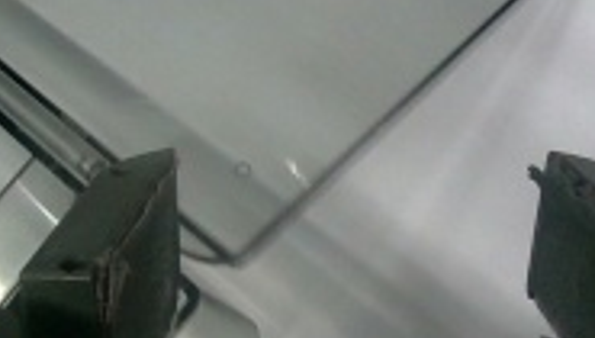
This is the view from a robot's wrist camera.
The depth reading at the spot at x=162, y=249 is 8.9 cm.
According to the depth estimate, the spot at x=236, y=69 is 17.8 cm from the camera.
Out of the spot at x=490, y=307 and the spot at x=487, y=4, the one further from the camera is the spot at x=487, y=4.
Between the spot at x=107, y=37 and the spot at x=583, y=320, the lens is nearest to the spot at x=583, y=320.
